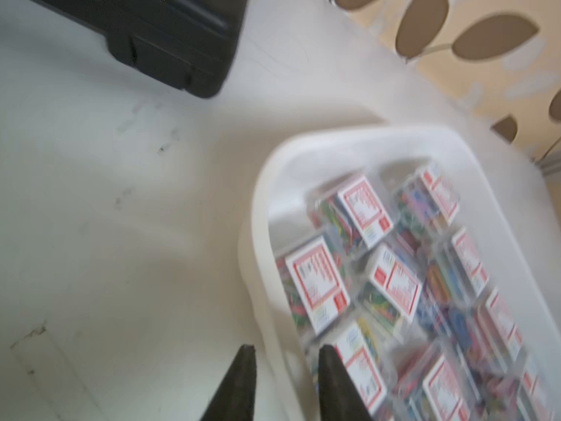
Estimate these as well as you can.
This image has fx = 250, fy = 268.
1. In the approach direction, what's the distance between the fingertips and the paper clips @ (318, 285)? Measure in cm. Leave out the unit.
4.6
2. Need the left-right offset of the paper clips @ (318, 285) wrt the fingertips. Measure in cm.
right by 1.7
